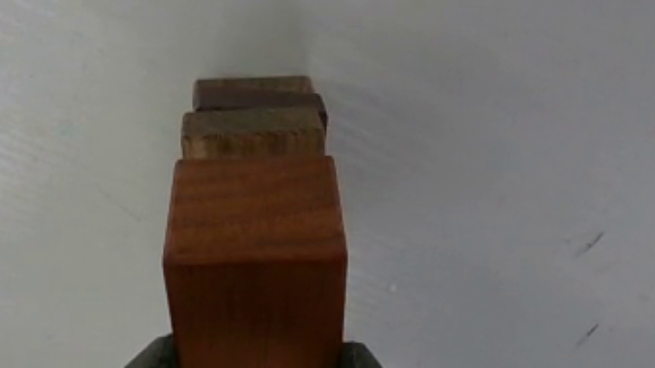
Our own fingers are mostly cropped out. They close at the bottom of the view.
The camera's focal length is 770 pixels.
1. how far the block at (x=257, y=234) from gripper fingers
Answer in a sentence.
The distance from the fingertips to the block at (x=257, y=234) is 3.2 centimetres.
